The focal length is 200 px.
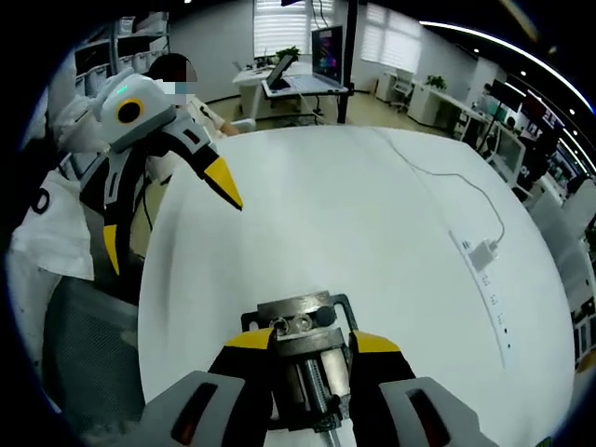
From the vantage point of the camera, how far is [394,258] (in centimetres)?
27.9

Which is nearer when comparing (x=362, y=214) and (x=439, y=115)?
(x=362, y=214)

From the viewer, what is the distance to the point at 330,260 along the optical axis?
275 millimetres

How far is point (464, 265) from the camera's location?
27.1cm

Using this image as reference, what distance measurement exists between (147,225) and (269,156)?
140.5 centimetres

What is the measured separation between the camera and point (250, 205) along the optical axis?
33.3 cm

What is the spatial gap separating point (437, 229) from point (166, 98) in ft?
1.468

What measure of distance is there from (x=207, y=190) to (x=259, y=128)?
2.213 m

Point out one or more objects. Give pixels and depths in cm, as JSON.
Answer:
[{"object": "vise", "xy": [296, 321], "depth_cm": 18.0}]

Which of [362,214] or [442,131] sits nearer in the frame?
[362,214]

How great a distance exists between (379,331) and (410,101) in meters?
3.835

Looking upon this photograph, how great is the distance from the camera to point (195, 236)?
0.292 m

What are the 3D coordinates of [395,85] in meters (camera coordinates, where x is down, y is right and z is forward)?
(-2.862, 1.696, 2.670)

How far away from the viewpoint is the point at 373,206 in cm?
34.1

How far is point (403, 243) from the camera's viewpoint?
29.5 centimetres

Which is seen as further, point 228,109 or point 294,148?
point 228,109

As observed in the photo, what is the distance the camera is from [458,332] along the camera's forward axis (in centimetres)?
20.3

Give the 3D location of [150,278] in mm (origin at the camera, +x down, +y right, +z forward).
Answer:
(70, -250, 240)
